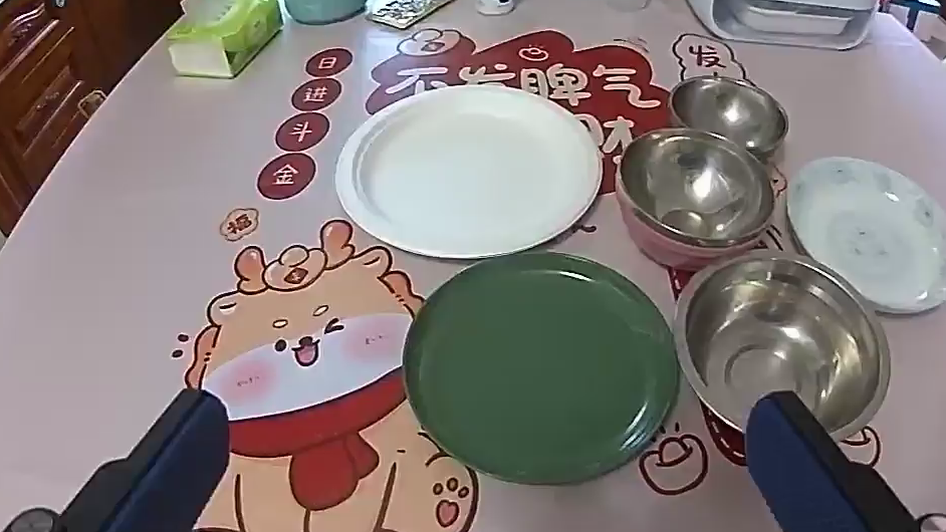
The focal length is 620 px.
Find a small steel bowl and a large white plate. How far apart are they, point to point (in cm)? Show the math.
Small steel bowl: pixel (726, 111), depth ≈ 53.4 cm
Large white plate: pixel (468, 171), depth ≈ 54.6 cm
Gap across the image ≈ 24.5 cm
Depth gap = 54.6 - 53.4 = 1.2 cm
Straight-line distance = sqrt(gap across the image^2 + depth gap^2) = sqrt(24.5^2 + 1.2^2) = 24.5 cm
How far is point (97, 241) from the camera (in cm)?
50.0
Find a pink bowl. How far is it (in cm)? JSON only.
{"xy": [696, 189], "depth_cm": 46.0}
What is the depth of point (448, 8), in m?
0.781
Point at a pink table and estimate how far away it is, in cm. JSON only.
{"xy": [103, 304], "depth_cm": 44.7}
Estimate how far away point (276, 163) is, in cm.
56.7
